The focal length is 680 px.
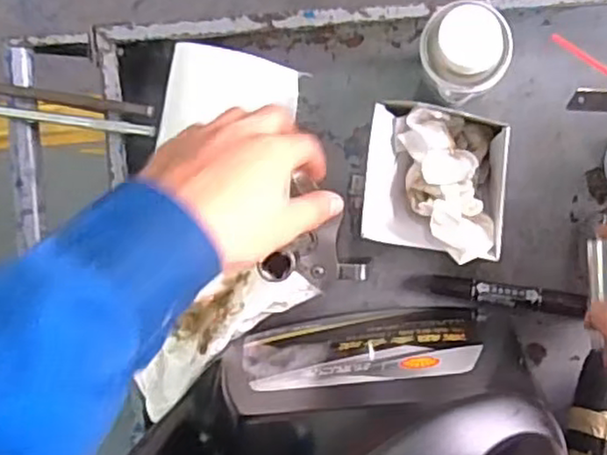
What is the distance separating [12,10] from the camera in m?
1.37

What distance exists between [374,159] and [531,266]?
16.0cm

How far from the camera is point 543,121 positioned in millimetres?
517

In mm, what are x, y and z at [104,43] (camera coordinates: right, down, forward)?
(-139, -136, 526)

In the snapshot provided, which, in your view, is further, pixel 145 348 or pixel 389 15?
pixel 389 15

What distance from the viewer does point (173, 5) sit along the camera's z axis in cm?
127.1

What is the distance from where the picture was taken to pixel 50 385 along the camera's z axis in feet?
0.99

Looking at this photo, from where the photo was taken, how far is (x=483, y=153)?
0.50m

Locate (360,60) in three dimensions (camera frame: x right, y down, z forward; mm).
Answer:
(48, -134, 540)

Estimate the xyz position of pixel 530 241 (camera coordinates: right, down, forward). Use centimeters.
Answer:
(18.4, 1.2, 52.4)

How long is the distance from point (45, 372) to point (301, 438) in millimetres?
107

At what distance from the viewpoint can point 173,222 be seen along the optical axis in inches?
13.06

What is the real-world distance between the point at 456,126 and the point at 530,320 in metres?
0.17

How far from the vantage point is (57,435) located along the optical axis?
1.016ft

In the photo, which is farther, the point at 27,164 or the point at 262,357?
the point at 27,164

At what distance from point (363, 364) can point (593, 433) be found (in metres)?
0.18

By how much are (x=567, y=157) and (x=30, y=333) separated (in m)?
0.40

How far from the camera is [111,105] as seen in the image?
0.52 metres

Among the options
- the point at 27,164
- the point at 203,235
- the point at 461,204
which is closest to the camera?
the point at 203,235

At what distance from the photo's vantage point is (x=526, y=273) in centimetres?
52.4

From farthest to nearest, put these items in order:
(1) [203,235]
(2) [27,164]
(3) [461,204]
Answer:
(2) [27,164] → (3) [461,204] → (1) [203,235]

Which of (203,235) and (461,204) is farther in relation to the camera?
(461,204)

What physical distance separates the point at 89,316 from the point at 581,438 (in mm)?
327
